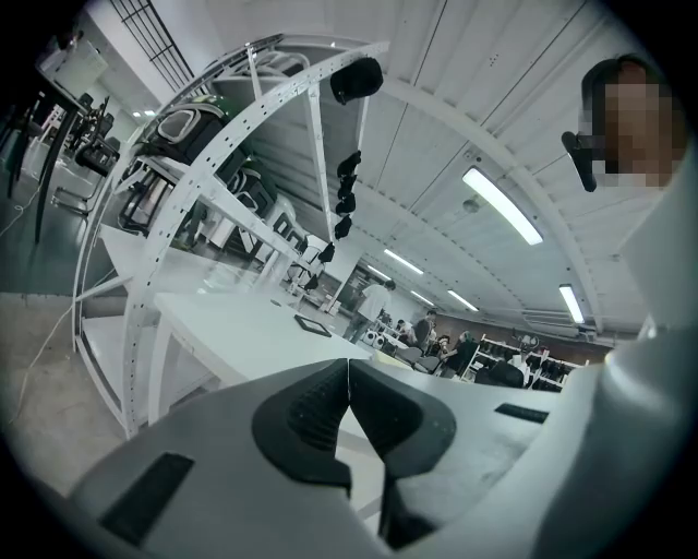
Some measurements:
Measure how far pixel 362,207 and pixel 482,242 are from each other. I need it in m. 2.58
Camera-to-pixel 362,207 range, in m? 3.62
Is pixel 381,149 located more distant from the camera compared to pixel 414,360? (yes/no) No.
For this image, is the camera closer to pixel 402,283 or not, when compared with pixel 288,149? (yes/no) No.
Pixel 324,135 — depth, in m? 0.96
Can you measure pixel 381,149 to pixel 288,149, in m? 1.85
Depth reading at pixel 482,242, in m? 2.39
